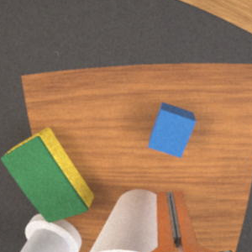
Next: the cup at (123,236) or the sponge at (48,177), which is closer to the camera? Comparing the cup at (123,236) with the sponge at (48,177), the nearer to the camera is the cup.
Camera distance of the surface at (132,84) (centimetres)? The estimated depth of the surface at (132,84) from the camera is 26 centimetres.
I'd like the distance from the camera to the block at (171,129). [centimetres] Looking through the camera, the block at (171,129) is about 23 centimetres away.
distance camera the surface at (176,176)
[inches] The camera sees the surface at (176,176) at a depth of 11 inches.
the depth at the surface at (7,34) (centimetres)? The z-distance from the camera to the surface at (7,34) is 26 centimetres.
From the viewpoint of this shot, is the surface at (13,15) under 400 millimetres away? yes
